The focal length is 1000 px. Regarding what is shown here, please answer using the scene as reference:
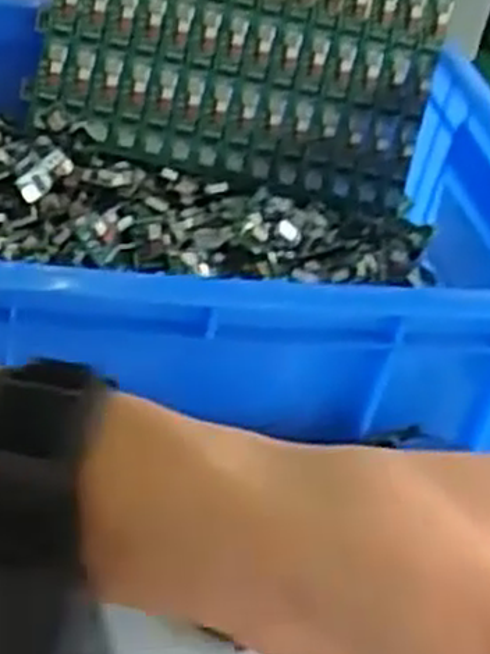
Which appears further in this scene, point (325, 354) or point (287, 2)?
point (287, 2)

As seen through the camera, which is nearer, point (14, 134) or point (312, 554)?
point (312, 554)

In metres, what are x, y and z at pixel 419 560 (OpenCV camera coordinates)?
(0.039, 0.052, 0.242)

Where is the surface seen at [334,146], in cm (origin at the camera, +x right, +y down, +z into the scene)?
(5.2, -10.4, 58.1)

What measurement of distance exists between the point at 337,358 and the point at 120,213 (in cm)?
16.4

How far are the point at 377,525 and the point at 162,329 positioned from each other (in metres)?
0.154

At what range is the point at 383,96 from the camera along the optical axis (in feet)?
1.897

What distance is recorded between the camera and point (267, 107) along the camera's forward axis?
0.567 metres

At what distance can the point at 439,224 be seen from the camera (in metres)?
0.583

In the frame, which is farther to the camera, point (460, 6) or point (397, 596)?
point (460, 6)

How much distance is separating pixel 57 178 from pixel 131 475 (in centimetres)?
29.5

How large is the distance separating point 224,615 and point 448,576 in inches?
2.40

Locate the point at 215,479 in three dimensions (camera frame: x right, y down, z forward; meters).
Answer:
(-0.008, 0.036, 0.250)

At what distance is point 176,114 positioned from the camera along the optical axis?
1.840 ft

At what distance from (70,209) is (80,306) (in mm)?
169

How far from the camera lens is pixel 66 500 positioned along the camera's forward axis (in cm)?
25.8

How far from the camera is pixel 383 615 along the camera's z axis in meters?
0.252

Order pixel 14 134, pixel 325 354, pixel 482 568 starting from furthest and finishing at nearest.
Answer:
1. pixel 14 134
2. pixel 325 354
3. pixel 482 568

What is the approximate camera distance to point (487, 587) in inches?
9.61

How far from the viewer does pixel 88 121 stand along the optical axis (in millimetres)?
550

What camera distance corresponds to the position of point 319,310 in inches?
14.97

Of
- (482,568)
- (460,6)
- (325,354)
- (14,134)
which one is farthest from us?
(460,6)
